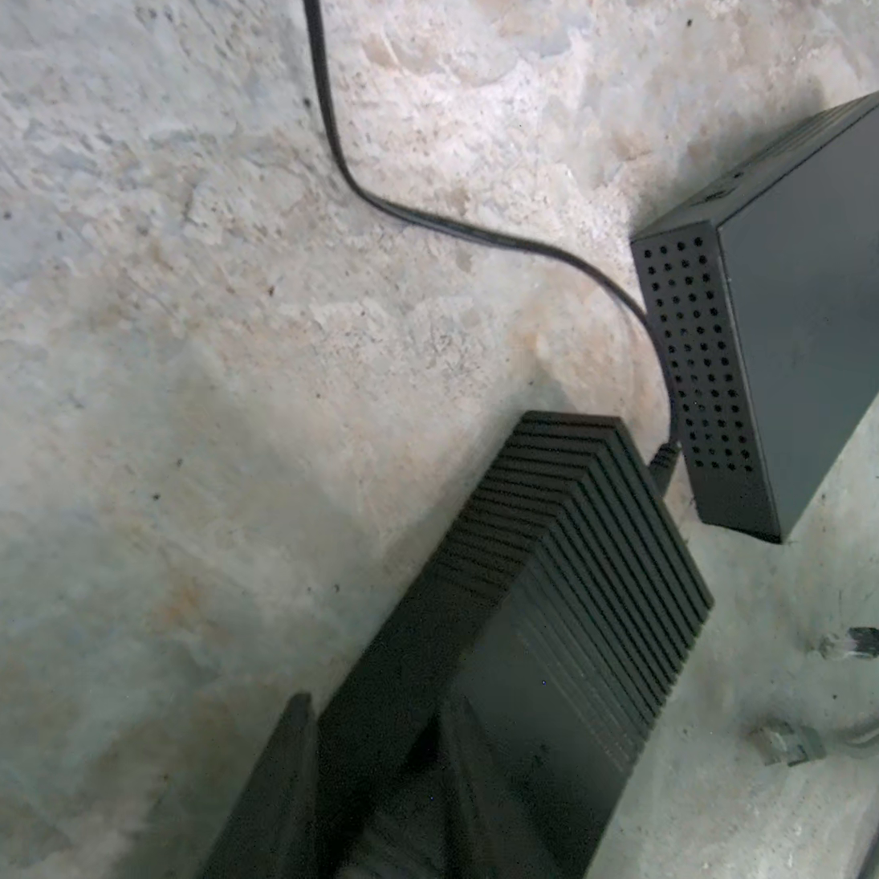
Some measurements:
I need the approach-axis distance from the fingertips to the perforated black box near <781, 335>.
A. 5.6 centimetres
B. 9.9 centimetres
B
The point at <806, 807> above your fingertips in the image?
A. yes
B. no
B
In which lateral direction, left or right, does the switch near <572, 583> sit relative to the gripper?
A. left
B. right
B
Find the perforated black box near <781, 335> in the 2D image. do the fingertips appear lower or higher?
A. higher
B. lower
B
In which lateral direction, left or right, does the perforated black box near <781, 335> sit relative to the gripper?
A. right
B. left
A
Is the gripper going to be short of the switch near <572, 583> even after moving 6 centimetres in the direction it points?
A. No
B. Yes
A
